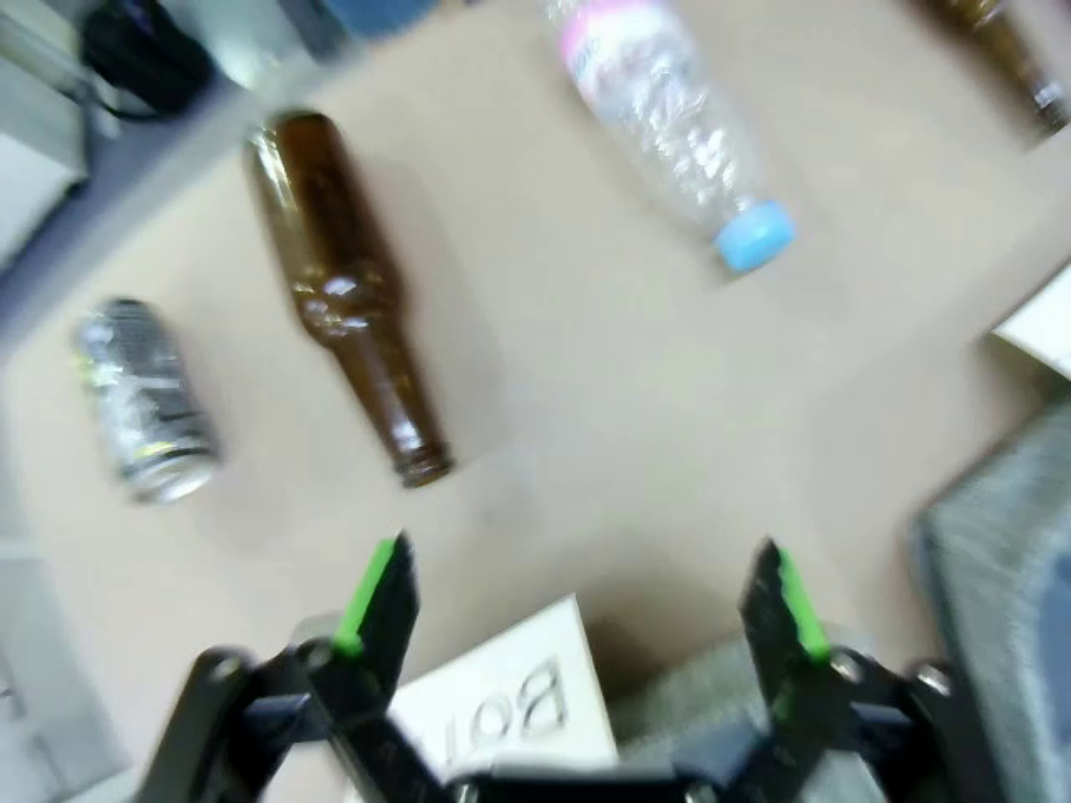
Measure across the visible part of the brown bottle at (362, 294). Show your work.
Real size ≈ 4.5 cm
Endpoints: (298, 320), (399, 280)
Apparent size = √((399 − 298)² + (320 − 280)²) = 109 px
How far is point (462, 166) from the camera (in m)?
0.272
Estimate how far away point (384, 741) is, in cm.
7.7
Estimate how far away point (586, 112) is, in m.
0.273
